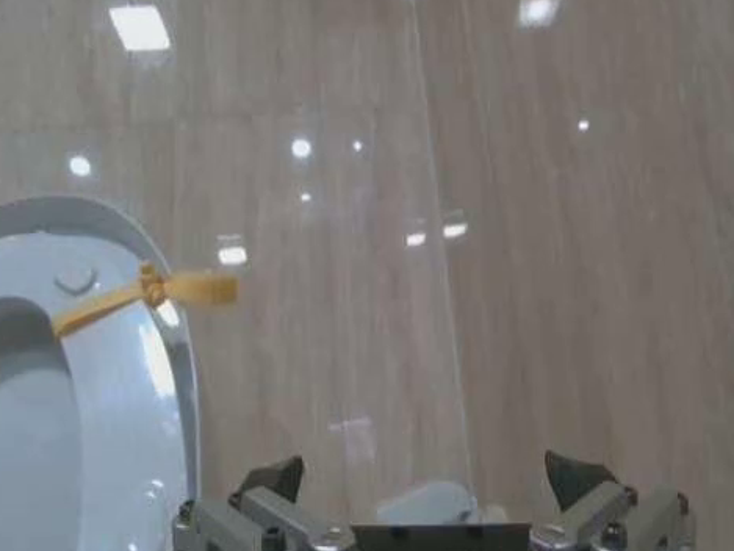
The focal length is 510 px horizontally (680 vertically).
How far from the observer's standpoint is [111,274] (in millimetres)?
453

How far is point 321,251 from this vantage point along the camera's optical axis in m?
0.78

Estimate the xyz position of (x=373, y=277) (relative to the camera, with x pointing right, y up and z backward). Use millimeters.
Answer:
(11, -3, -773)

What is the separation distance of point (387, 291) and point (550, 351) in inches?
14.68

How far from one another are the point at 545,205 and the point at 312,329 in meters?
0.41

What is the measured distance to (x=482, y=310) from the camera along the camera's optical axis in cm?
60.4

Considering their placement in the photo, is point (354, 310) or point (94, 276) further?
point (354, 310)

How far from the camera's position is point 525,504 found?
49.4 centimetres

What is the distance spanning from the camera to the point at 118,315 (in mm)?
430

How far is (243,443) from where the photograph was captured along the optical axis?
2.308 ft

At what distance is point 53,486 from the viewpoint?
414mm

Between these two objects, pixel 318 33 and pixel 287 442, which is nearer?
pixel 287 442

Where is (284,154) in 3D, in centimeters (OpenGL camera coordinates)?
(-12.8, 14.1, -82.1)

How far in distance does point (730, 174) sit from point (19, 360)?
0.51m

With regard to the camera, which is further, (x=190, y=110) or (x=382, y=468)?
(x=190, y=110)

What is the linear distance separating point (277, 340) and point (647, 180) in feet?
1.82

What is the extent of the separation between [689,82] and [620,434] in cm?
16.5

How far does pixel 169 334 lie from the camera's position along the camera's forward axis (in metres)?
0.43

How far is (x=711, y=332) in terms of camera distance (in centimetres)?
23.4

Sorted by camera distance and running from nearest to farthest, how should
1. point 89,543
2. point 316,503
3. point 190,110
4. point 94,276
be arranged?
point 89,543
point 94,276
point 316,503
point 190,110

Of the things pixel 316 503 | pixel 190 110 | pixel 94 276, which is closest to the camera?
pixel 94 276

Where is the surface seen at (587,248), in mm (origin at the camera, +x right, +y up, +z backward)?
(157, 15, -352)

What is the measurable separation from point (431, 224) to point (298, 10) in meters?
0.37
